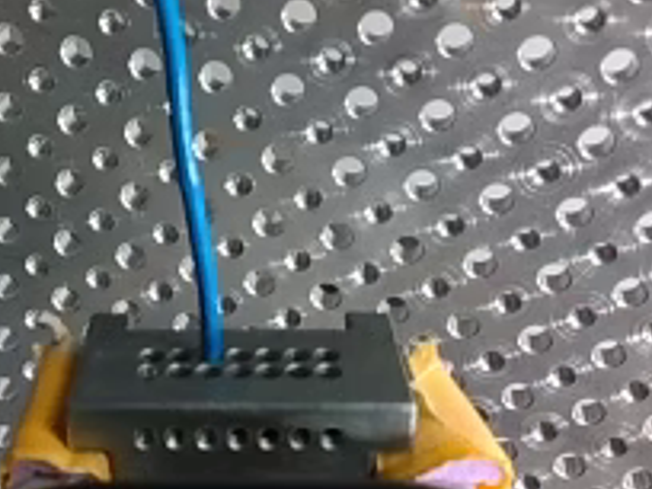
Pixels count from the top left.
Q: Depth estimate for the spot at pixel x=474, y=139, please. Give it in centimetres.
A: 25.8cm.
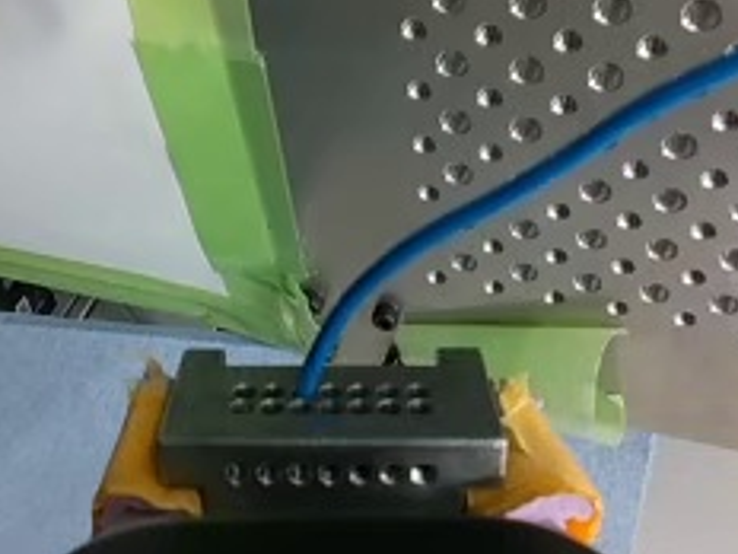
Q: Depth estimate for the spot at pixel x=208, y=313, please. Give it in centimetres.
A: 41.1cm.
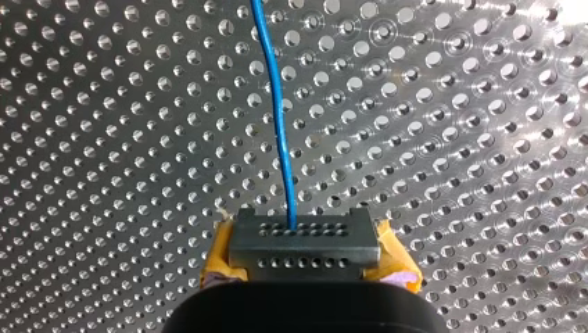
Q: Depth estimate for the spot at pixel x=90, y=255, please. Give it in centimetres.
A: 34.9cm.
